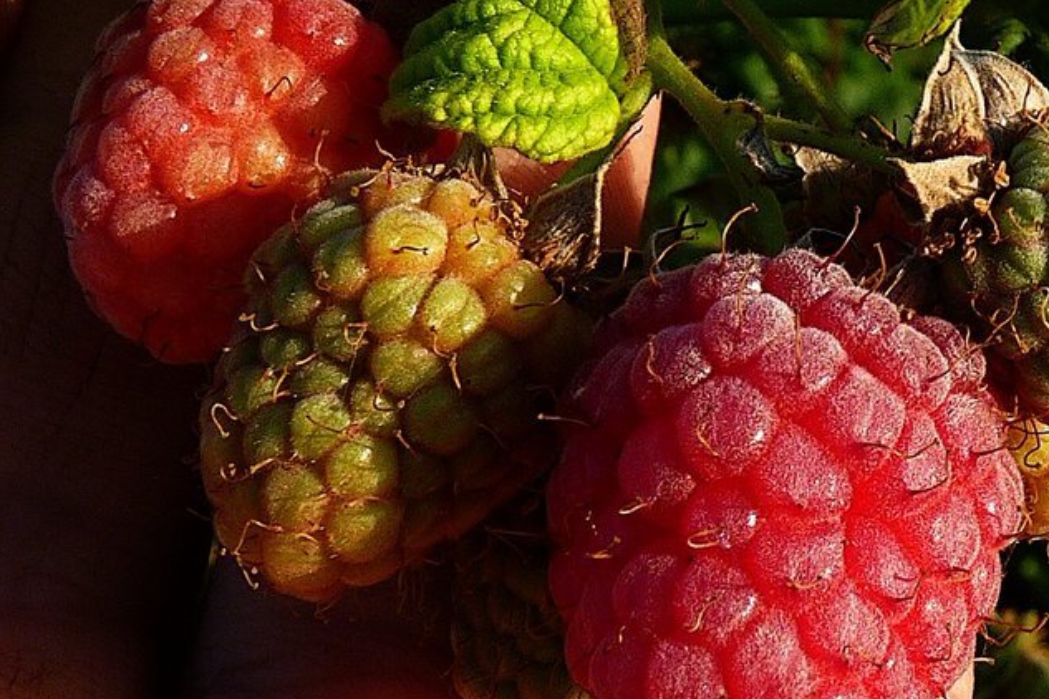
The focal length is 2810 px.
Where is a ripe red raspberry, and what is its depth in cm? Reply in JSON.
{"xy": [776, 532], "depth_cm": 11.8}
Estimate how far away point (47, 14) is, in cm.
16.5
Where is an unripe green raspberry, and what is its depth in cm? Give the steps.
Pixel: (383, 383)
Edge pixels: (269, 582), (488, 192)
Size in pixels = √((488 − 269)² + (582 − 192)²) = 447 px
True size ≈ 2.0 cm
Distance = focal length × true size ÷ size in pixels = 2810 × 2.0 ÷ 447 = 12.6 cm
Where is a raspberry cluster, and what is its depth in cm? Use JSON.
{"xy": [652, 426], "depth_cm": 11.9}
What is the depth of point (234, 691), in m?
0.159
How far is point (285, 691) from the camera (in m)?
0.156
